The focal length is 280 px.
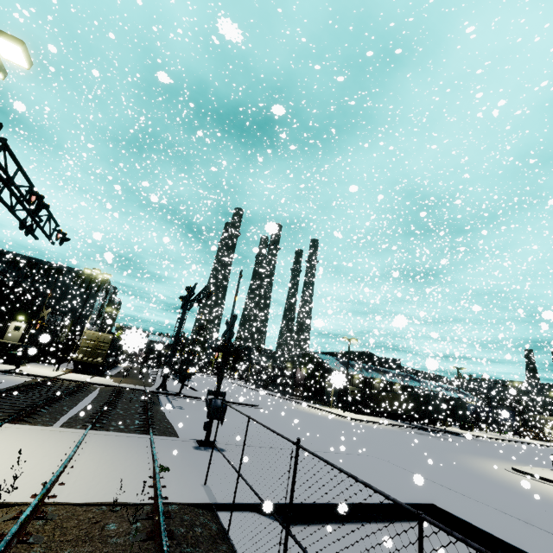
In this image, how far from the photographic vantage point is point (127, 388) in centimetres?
2245

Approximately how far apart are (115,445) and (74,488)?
3.27 m

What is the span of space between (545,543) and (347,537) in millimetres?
5364

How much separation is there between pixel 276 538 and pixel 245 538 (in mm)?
736

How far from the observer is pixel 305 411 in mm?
32438

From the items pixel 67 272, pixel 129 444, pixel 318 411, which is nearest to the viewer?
pixel 129 444

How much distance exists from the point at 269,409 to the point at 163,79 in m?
28.9

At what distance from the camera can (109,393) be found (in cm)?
1947

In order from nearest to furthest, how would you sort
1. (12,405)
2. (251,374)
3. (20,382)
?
(12,405)
(20,382)
(251,374)

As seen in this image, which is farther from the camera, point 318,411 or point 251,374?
point 251,374

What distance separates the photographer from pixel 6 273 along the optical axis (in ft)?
127

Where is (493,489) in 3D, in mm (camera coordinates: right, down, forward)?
(10125, 9924, 12883)

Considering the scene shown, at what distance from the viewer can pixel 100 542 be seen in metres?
4.39

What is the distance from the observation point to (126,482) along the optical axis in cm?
642

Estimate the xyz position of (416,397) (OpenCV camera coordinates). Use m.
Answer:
(18.77, 16.21, 37.19)

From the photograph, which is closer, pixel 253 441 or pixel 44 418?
pixel 44 418

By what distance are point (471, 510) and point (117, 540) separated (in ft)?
33.5

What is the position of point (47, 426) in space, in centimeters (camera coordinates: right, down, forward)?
(-850, 555, 1024)

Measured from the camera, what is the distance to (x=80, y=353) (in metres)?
27.8

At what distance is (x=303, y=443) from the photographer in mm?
15250

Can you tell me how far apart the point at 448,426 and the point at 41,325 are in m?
59.6

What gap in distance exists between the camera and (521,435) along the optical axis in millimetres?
56969

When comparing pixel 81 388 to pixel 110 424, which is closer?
pixel 110 424
